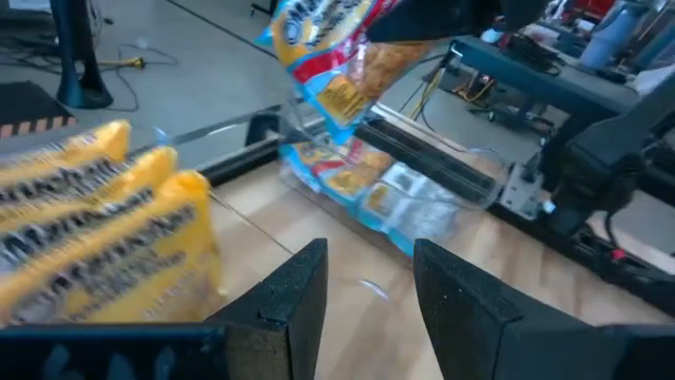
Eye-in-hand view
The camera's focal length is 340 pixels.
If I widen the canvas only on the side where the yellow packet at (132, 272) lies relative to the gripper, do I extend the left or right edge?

Left.

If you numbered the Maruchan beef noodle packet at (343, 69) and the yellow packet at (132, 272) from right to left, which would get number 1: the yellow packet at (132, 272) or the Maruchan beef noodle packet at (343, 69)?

The Maruchan beef noodle packet.

